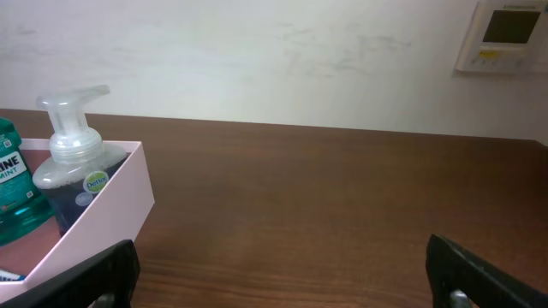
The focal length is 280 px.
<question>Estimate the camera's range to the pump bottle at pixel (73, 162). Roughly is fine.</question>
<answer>about 255mm</answer>
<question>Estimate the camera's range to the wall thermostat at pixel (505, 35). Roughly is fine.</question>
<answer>about 496mm</answer>
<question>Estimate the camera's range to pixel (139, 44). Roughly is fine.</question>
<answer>about 570mm</answer>
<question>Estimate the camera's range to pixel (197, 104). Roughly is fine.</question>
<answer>about 626mm</answer>
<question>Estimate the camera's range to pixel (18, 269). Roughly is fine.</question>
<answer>about 278mm</answer>
